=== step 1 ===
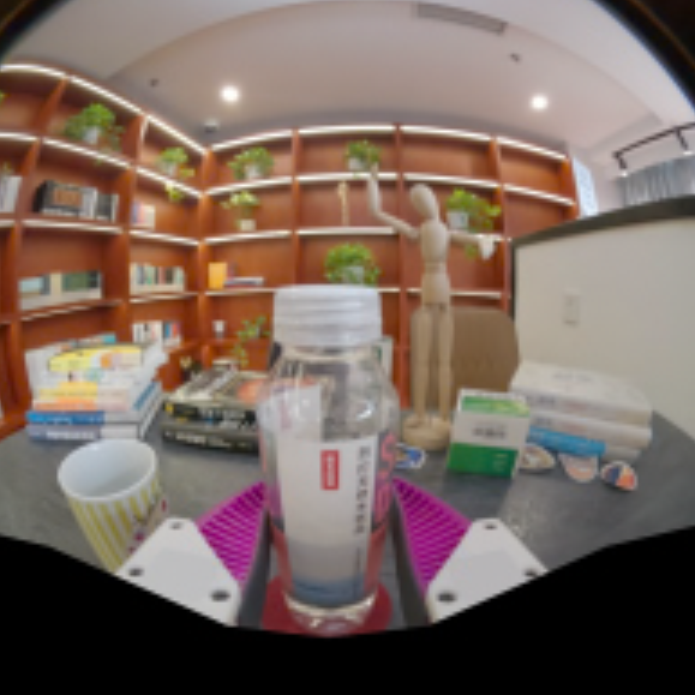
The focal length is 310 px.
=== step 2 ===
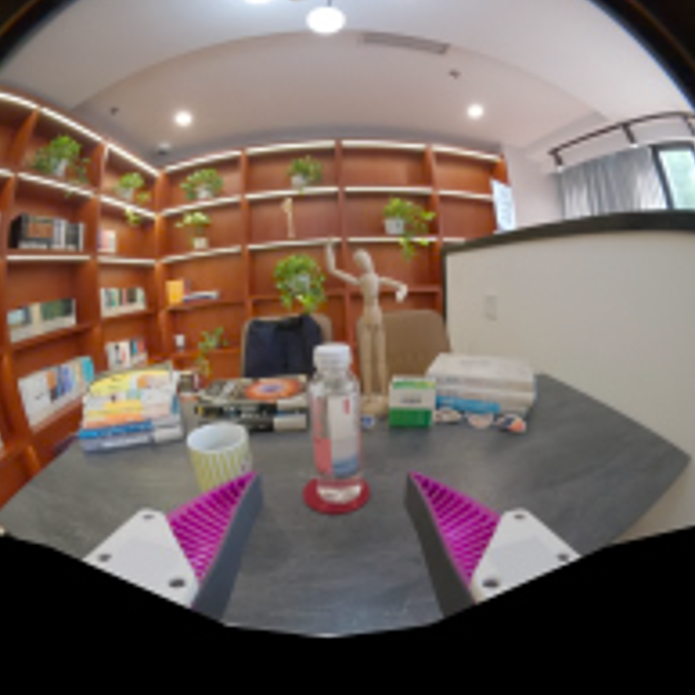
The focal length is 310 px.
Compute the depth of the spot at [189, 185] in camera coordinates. 7.1 ft
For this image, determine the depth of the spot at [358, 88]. 5.3 ft
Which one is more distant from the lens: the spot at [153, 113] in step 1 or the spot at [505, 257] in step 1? the spot at [505, 257] in step 1
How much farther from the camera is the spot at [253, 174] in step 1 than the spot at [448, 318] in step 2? 1.8 ft
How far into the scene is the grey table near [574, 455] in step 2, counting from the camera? 1.3 ft
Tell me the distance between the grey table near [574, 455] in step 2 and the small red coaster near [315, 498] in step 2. 1.4 ft
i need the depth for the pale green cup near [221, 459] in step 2 1.1 ft
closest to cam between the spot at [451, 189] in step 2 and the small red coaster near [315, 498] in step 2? the small red coaster near [315, 498] in step 2
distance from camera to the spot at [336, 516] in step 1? 0.3 ft
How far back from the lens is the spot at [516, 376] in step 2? 1.9 ft
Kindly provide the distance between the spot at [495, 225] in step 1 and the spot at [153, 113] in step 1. 8.9 ft
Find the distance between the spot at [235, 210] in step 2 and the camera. 8.0 ft
